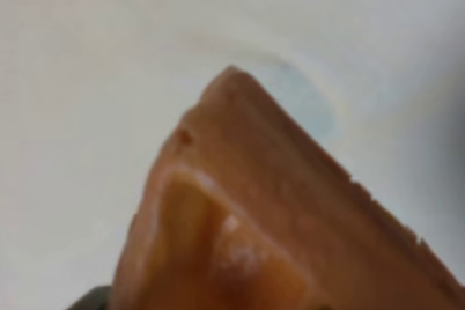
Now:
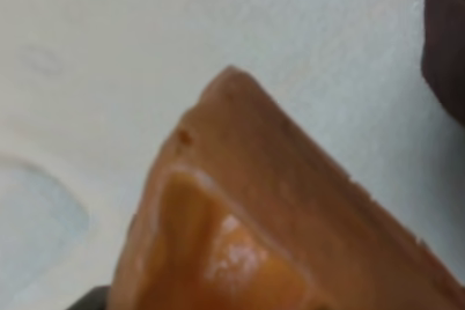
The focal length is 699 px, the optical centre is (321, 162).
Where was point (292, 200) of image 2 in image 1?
moved
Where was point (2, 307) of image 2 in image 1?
hidden
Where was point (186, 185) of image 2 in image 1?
moved
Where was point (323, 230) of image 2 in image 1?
moved
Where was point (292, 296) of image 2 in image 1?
moved
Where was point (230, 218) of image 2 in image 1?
moved
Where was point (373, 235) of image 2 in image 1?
on the gripper
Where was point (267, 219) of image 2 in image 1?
moved
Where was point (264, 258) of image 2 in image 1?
moved
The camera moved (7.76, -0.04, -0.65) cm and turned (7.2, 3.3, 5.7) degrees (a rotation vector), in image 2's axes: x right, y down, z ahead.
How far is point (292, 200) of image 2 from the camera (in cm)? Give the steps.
In image 1: it moved, so can't triangulate
Depth by eye ~ 8.7 cm
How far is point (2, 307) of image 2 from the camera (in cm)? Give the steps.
In image 1: hidden, so can't triangulate
Depth by eye ~ 26.7 cm
